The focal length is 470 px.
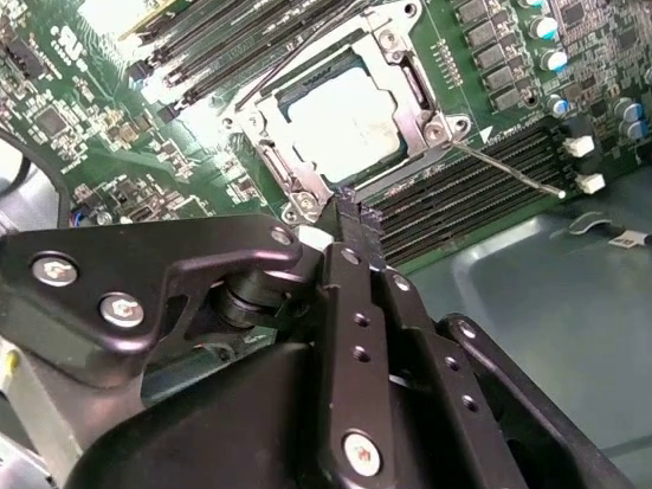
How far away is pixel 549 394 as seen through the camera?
0.552 feet

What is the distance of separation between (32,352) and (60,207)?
0.177m

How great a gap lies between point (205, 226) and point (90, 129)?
0.161 metres

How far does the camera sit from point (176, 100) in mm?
214

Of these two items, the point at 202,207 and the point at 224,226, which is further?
the point at 202,207

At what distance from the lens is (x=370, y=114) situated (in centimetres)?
21.3

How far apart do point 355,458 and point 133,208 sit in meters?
0.217

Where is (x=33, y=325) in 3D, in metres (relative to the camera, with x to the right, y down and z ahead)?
(-0.042, 0.012, 0.065)

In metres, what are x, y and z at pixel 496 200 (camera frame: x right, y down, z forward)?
(0.085, -0.022, 0.239)

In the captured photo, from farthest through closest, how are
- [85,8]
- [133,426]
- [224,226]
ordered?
[85,8] > [224,226] > [133,426]

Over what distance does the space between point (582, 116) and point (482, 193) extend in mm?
54

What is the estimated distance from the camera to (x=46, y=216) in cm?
26.2

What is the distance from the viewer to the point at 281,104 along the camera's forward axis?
21.2 centimetres

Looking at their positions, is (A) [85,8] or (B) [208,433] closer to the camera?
(B) [208,433]

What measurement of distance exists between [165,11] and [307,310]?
0.134 meters

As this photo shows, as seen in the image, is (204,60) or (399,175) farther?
(399,175)

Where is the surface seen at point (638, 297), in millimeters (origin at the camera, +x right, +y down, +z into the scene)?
(119, 20, 181)

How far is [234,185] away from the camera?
9.36 inches

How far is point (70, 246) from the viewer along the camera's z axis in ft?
0.249

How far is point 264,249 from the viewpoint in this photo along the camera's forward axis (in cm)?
10.3

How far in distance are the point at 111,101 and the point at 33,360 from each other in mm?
182

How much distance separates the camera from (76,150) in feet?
0.753

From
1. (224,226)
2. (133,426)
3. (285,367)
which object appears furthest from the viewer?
(224,226)
